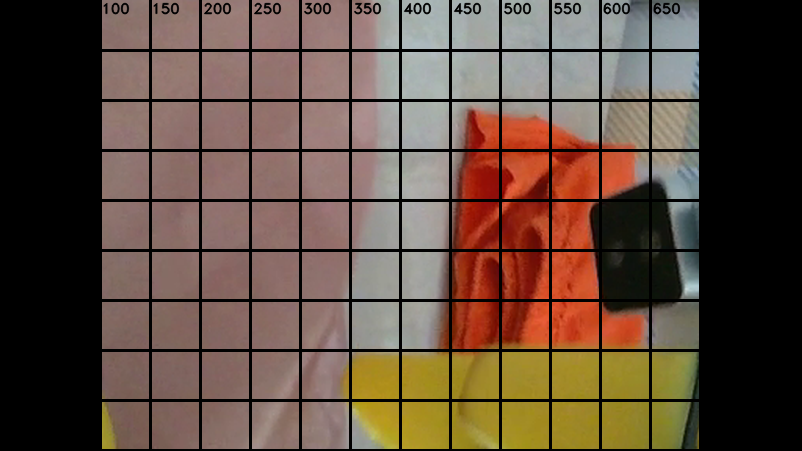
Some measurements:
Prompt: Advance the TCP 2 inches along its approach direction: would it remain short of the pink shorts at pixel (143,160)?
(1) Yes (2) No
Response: (1) Yes

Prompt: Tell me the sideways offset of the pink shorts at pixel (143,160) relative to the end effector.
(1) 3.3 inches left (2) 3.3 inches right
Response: (1) 3.3 inches left

